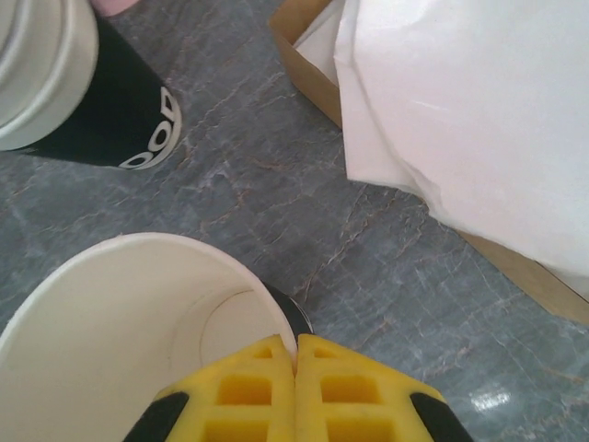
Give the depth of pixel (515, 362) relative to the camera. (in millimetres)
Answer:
196 millimetres
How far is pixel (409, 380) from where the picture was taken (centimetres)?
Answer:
6.8 centimetres
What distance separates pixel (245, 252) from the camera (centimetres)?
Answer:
22.5 centimetres
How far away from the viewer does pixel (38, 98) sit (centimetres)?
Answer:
12.8 centimetres
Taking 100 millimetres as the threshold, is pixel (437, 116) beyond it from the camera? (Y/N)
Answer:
Y
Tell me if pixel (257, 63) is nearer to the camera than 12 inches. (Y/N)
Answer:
Y
